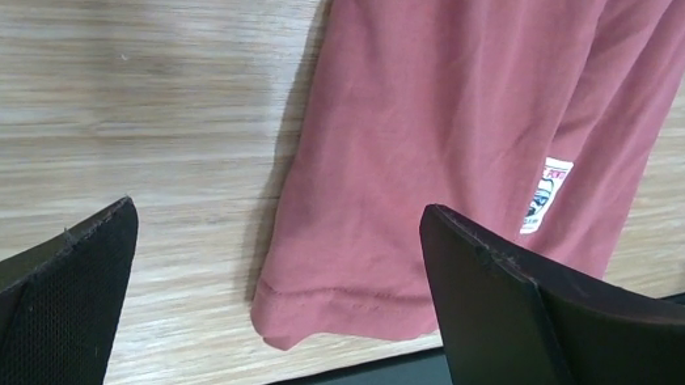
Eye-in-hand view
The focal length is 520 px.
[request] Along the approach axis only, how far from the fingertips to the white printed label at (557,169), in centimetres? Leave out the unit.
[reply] 7.3
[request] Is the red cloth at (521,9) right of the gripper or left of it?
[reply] right
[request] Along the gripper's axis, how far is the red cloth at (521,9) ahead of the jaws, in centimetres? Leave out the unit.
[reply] 10.2
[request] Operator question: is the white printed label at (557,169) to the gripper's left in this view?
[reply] no
